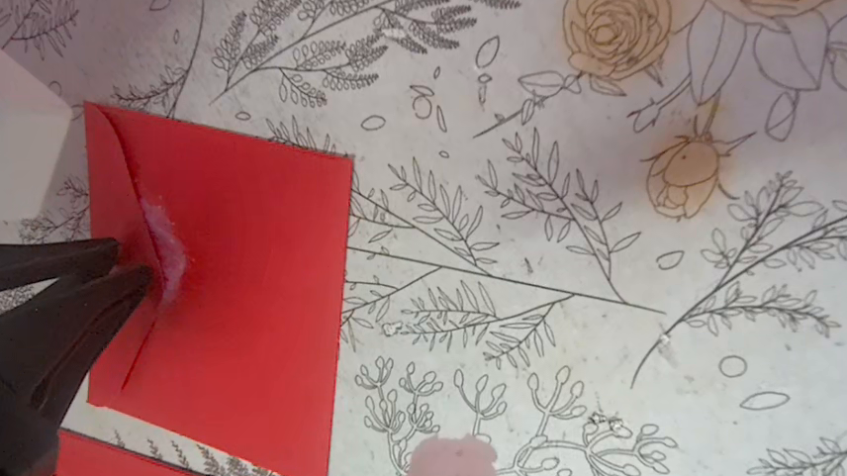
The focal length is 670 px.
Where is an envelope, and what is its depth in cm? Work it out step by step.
Pixel: (225, 207)
Opposite edges: (194, 440), (220, 130)
Span in pixels = √((220 − 194)² + (440 − 130)²) = 311 px
True span ≈ 10.5 cm
Depth = focal length × true span ÷ span in pixels = 670 × 10.5 ÷ 311 = 22.6 cm
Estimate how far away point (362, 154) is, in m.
0.20
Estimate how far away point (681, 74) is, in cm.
16.1
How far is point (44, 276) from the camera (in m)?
0.20
